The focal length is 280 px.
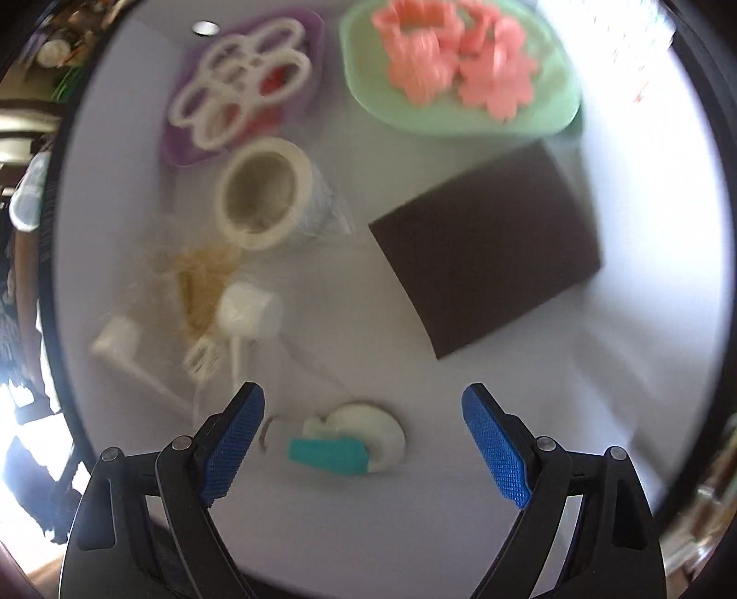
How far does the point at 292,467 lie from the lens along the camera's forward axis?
0.188 metres

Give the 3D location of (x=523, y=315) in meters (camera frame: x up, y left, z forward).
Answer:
(-0.005, -0.099, 0.152)

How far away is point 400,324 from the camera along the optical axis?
0.162m

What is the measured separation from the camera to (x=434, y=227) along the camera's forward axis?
136 millimetres

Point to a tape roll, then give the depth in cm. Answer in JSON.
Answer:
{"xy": [262, 194], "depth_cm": 15.2}

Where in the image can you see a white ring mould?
(240,92)

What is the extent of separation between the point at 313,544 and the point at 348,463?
155 mm

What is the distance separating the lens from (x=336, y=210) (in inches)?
6.04

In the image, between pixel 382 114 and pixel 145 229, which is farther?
pixel 145 229

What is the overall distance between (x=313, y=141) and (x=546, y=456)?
7.18 inches

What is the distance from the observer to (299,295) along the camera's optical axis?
0.540ft

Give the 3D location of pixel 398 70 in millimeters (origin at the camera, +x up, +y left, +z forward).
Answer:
(132, -21, 118)

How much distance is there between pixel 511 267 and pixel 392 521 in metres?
0.215

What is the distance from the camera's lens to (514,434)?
0.072m

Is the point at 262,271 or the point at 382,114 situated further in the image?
the point at 262,271

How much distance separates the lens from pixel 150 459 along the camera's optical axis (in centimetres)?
6.5

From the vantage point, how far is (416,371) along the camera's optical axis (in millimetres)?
166

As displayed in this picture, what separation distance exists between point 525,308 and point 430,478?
0.137 m
